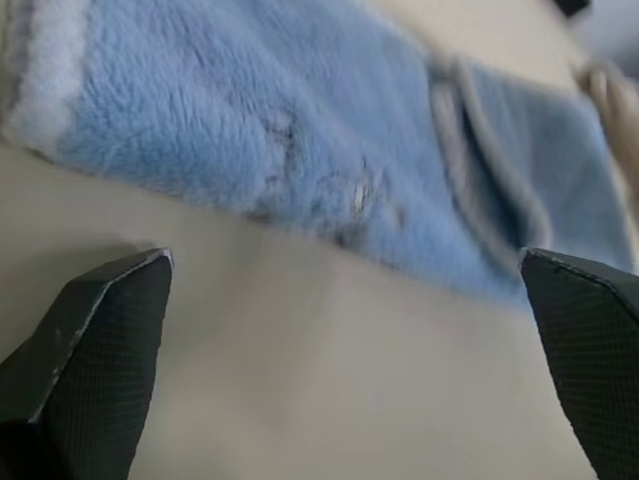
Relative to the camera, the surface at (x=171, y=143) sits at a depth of 0.095m.
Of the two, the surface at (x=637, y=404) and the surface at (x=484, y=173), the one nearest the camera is the surface at (x=637, y=404).
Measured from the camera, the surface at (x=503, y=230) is 0.195m away.
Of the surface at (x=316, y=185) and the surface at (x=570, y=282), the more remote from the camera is the surface at (x=316, y=185).
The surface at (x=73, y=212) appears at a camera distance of 0.088m.
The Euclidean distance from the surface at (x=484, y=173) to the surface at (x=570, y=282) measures 0.128m.
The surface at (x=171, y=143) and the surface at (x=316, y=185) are 0.041m apart.
